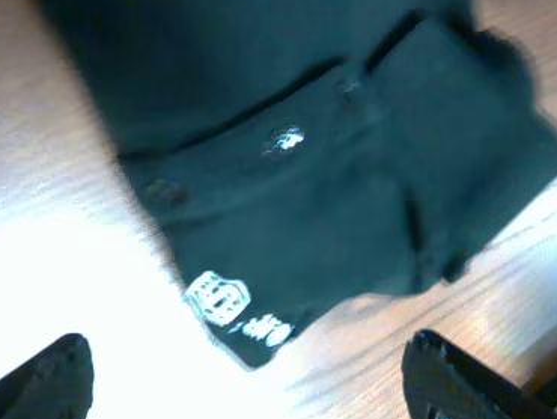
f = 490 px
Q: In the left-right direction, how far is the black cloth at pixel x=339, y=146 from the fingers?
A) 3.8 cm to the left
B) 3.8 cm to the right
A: B
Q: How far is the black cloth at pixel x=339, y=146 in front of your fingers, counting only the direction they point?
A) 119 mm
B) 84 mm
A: A
